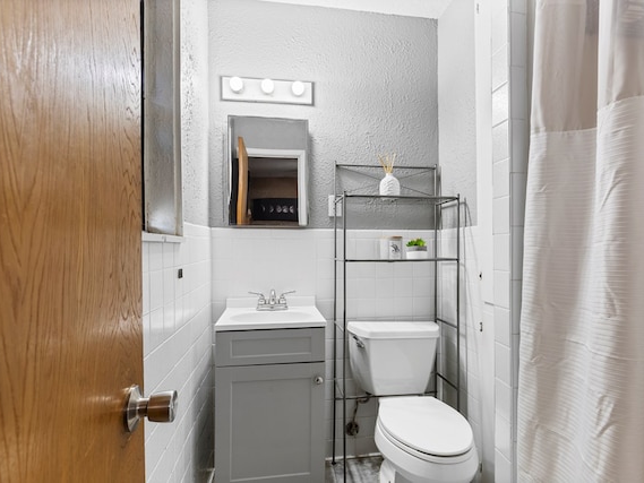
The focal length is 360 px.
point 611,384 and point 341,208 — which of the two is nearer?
point 611,384

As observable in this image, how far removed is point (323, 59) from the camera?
218cm

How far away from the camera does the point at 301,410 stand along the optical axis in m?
1.68

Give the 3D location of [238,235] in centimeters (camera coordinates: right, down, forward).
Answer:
(-49, -3, 209)

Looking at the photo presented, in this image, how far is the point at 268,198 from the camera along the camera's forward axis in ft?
6.89

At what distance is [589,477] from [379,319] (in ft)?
4.88

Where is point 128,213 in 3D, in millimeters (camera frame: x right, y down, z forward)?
(-291, -43, 544)

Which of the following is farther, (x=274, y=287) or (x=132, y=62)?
(x=274, y=287)

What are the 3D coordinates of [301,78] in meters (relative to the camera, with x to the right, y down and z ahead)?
(-0.12, -0.99, 2.17)

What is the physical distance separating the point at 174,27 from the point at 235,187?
37.2 inches

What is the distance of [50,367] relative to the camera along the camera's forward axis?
12.7 inches

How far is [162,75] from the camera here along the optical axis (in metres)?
1.09

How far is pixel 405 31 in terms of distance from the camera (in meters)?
2.25

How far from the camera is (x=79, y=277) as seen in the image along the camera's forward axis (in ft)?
1.25

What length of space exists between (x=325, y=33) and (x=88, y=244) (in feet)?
7.24

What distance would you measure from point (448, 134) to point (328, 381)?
1.63 m

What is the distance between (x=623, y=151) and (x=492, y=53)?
1.74 ft

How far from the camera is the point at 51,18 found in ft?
1.08

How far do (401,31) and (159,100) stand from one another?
1.80 meters

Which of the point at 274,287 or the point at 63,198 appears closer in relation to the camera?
the point at 63,198

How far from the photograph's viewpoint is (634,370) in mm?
601

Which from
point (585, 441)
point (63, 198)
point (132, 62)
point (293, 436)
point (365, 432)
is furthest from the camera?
point (365, 432)

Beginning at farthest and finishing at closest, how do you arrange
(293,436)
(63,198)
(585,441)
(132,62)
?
(293,436), (585,441), (132,62), (63,198)
